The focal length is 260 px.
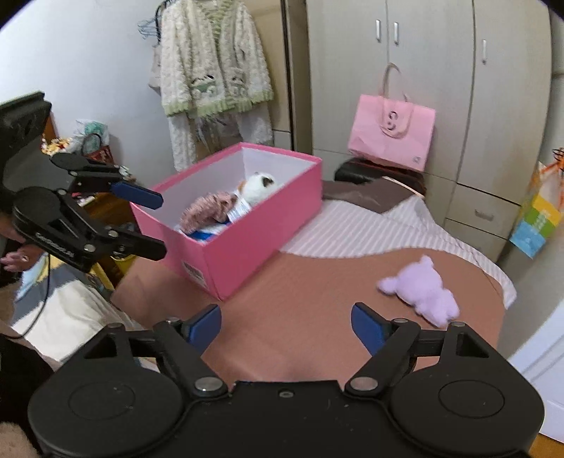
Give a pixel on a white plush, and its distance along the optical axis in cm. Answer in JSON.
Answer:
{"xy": [259, 183], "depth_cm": 47.1}

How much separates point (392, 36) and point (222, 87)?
76.8cm

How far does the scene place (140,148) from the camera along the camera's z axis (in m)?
1.420

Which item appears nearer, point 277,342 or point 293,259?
point 277,342

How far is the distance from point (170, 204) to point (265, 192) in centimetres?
17.8

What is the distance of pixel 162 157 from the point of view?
62.27 inches

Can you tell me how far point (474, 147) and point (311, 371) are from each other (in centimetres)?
104.7

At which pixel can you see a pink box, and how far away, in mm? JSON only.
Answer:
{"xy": [246, 242], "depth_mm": 350}

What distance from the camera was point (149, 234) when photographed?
38.5cm

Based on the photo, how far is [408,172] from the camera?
0.935 metres

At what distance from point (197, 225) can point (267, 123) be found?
112.4cm

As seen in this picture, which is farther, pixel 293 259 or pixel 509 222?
pixel 509 222

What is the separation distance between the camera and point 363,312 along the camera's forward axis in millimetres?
118

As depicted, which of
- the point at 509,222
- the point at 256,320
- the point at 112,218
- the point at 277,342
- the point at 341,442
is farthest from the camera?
the point at 112,218

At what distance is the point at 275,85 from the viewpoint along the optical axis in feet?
3.943

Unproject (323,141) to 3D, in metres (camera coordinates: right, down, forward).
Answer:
(0.179, -0.517, 1.165)

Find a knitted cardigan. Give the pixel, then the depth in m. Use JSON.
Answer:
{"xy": [212, 70], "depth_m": 0.931}

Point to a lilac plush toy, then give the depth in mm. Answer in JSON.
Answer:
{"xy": [421, 290], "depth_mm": 308}

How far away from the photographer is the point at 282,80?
116.2 centimetres

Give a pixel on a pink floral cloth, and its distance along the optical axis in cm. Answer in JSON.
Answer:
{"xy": [208, 209], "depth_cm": 42.4}

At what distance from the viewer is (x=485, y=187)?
860mm

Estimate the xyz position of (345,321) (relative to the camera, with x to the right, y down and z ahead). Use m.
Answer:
(0.078, 0.093, 0.330)
